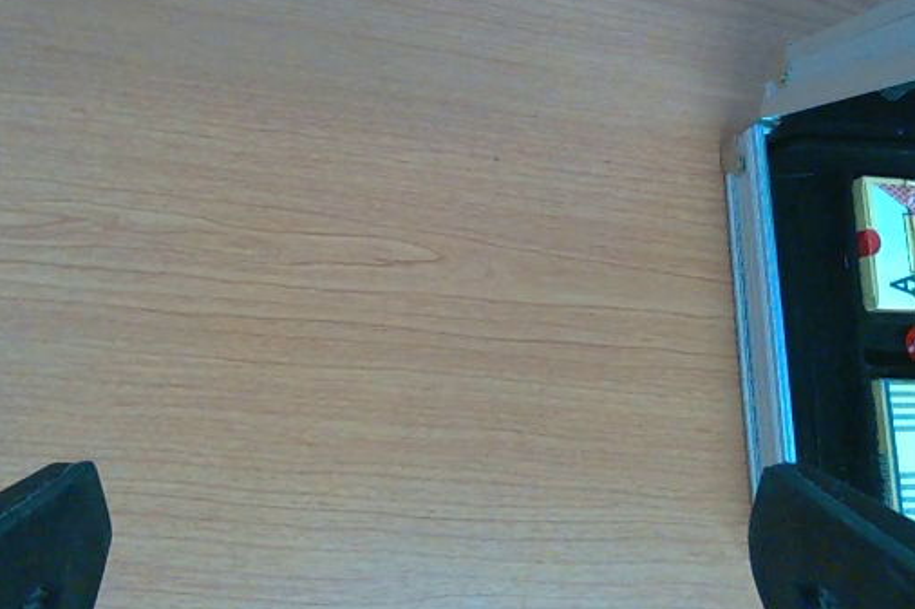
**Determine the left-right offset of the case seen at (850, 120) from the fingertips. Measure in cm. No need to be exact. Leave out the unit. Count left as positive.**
-20

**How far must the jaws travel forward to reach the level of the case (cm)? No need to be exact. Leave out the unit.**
26

